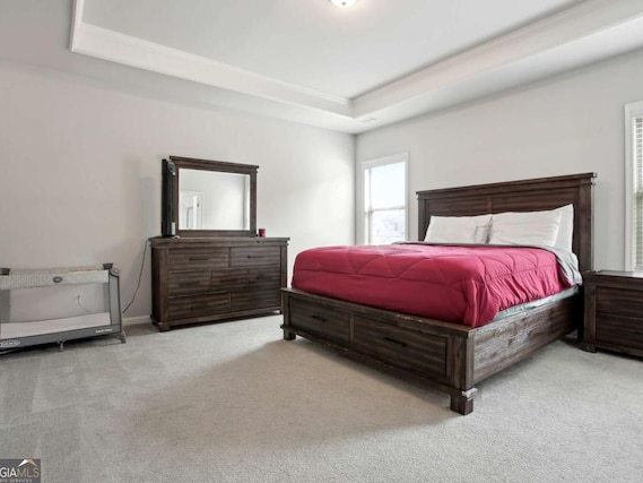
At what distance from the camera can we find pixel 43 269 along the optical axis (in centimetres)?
346

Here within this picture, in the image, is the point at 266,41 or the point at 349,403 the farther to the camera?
the point at 266,41

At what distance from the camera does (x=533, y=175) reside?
12.8 ft

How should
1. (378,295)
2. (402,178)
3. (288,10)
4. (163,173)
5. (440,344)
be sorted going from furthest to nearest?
(402,178), (163,173), (288,10), (378,295), (440,344)

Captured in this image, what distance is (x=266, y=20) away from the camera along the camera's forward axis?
10.3ft

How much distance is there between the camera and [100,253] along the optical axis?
3.96m

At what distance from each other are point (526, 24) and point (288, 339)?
3.47 meters

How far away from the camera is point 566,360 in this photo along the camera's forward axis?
112 inches

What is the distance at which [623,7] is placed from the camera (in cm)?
273

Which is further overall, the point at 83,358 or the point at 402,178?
the point at 402,178

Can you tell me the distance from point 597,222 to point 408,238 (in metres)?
2.26

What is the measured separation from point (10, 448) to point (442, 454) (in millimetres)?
1940

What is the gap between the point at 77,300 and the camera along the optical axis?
3.85 meters

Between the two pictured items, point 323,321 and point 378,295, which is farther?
point 323,321

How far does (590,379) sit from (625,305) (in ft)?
2.54

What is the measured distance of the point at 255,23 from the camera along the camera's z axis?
10.4ft

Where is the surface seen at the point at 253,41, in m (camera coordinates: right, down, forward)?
(-0.63, -1.86, 3.49)

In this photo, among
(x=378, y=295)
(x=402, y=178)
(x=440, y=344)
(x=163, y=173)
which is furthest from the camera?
(x=402, y=178)

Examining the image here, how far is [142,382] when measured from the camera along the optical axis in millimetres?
2474

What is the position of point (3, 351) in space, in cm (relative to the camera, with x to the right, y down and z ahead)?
(-252, 87, 303)

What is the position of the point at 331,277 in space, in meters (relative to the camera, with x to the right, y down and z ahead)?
(0.08, 0.29, 2.99)

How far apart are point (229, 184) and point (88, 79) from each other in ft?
5.74

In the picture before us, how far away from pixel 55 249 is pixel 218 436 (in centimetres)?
296
